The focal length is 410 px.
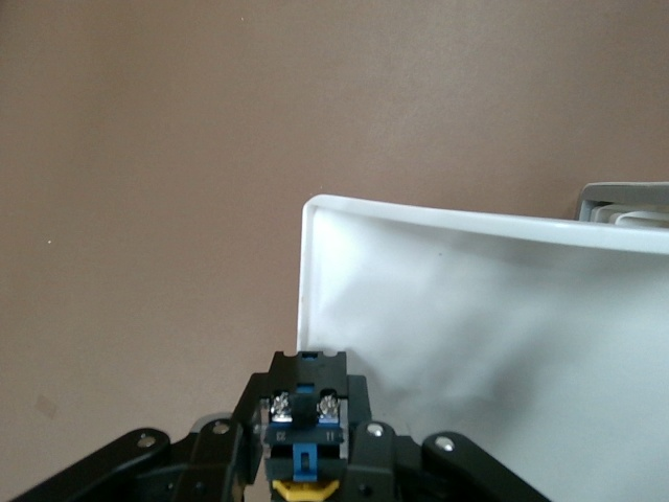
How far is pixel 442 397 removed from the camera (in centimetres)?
16.8

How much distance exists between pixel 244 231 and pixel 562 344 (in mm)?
319

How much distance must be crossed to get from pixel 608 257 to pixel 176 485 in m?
0.146

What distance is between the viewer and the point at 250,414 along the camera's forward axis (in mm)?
128

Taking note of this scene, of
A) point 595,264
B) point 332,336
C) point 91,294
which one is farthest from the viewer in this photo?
point 91,294

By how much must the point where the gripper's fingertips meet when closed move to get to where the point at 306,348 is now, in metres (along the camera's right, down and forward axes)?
(-0.002, -0.020, 0.003)

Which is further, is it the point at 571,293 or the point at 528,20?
the point at 528,20

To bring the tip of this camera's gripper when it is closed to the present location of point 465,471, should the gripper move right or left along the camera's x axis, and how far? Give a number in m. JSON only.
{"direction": "right", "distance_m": 0.042}

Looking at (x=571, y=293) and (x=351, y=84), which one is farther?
(x=351, y=84)

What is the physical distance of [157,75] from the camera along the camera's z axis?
0.395 m

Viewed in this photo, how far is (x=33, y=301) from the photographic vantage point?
1.602ft

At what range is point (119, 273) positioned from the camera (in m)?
0.452

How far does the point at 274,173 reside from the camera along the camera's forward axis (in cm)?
38.9

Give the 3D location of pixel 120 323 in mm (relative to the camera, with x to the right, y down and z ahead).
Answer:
(-251, 82, 466)

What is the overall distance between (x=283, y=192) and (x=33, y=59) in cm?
30.5

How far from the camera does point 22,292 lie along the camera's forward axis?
19.26 inches

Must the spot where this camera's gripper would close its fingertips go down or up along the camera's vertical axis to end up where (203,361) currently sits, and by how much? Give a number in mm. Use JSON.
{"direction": "down", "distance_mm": 62}

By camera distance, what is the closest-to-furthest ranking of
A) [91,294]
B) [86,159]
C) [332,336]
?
[332,336]
[86,159]
[91,294]

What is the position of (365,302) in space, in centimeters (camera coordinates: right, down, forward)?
(1.1, 2.0, 16.2)

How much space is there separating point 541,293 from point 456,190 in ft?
0.730

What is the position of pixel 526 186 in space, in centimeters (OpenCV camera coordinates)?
(16.1, -5.6, 34.3)

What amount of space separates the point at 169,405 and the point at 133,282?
0.151m

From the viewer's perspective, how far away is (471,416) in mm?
166

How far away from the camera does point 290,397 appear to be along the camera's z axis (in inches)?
4.98

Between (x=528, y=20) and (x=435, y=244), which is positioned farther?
(x=528, y=20)

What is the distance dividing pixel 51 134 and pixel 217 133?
0.198 metres

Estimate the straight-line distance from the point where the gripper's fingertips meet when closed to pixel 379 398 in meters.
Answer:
0.029
